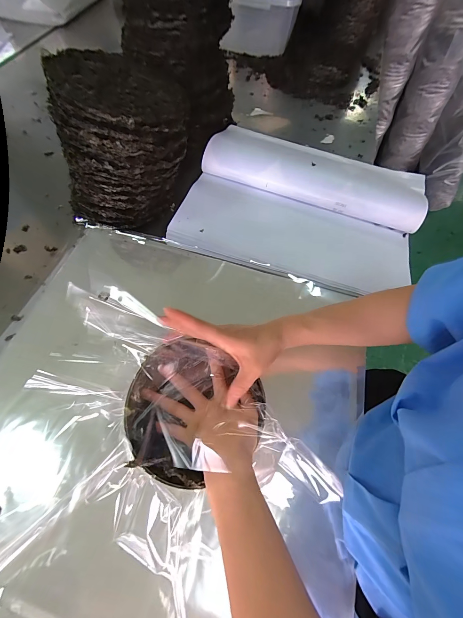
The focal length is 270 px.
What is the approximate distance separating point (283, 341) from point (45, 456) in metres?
0.350

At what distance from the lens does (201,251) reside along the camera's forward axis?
0.517 meters

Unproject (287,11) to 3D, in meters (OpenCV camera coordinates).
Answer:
(0.172, -0.911, 0.814)

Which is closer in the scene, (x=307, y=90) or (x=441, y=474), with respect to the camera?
(x=441, y=474)

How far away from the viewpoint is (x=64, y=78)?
0.355 metres

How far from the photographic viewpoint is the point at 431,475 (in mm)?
186

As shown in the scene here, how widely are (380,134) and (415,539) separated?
6.335 ft

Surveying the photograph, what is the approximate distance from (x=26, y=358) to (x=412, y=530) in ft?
1.663

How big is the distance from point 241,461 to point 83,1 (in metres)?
1.362

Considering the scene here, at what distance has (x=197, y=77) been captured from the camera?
512 millimetres

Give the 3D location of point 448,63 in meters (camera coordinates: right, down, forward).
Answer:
(1.021, -1.154, 1.251)

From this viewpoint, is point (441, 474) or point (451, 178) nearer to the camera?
point (441, 474)

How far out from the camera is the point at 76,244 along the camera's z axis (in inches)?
19.68

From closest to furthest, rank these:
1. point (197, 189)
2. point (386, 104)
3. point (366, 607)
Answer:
point (366, 607), point (197, 189), point (386, 104)

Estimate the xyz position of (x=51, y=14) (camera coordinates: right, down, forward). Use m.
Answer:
(-0.575, -0.940, 0.848)

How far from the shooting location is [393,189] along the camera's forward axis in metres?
0.603

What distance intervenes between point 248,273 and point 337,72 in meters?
0.875

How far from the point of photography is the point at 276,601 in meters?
0.201

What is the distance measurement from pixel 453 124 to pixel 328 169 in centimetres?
146.6

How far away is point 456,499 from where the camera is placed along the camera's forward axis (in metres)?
0.160

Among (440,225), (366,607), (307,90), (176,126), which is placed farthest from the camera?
(440,225)

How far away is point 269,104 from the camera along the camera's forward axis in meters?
0.838
